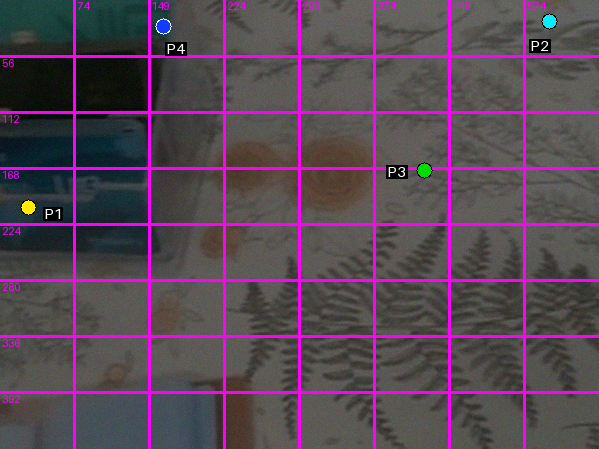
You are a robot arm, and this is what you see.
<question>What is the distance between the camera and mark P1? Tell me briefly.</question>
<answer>The distance between the lens and mark P1 is 363 mm.</answer>
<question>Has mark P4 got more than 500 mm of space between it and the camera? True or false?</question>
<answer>False</answer>
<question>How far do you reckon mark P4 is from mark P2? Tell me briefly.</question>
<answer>The Euclidean distance from mark P4 to mark P2 measures 181 mm.</answer>
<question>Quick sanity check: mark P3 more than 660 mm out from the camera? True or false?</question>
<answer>False</answer>
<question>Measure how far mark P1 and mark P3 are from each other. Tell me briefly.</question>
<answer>Measured point to point, mark P1 and mark P3 are 177 mm apart.</answer>
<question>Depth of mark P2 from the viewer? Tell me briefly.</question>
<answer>From where the picture was taken, mark P2 is about 391 mm away.</answer>
